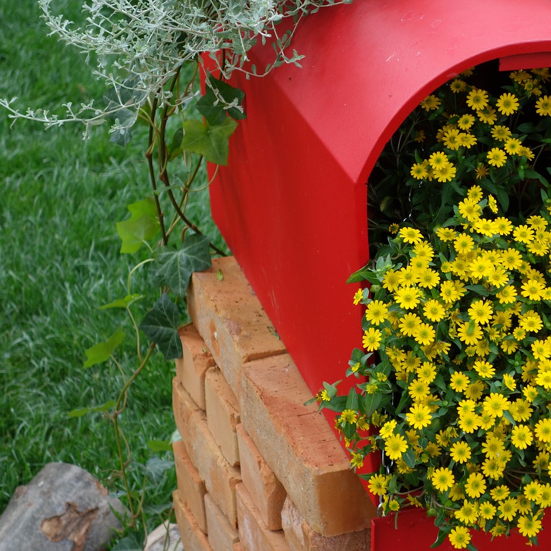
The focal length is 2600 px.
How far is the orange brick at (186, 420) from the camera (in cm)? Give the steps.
Endpoints: (175, 377), (193, 461)
Physical span: about 9.8 cm
Span in the image = sqrt((193 - 175)^2 + (461 - 377)^2) = 86 px
Depth = focal length * physical span / span in the image = 2600 * 9.8 / 86 = 296.3 cm
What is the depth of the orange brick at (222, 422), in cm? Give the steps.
Endpoints: (217, 368), (229, 463)
Physical span: about 10.3 cm
Span in the image = sqrt((229 - 217)^2 + (463 - 368)^2) = 96 px
Depth = focal length * physical span / span in the image = 2600 * 10.3 / 96 = 279.0 cm
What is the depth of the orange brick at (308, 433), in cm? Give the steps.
Endpoints: (250, 362), (348, 533)
Physical span: about 19.2 cm
Span in the image = sqrt((348 - 250)^2 + (533 - 362)^2) = 197 px
Depth = focal length * physical span / span in the image = 2600 * 19.2 / 197 = 253.4 cm
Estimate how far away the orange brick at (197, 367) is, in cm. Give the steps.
Endpoints: (190, 324), (205, 410)
Physical span: about 9.7 cm
Span in the image = sqrt((205 - 190)^2 + (410 - 324)^2) = 87 px
Depth = focal length * physical span / span in the image = 2600 * 9.7 / 87 = 289.9 cm
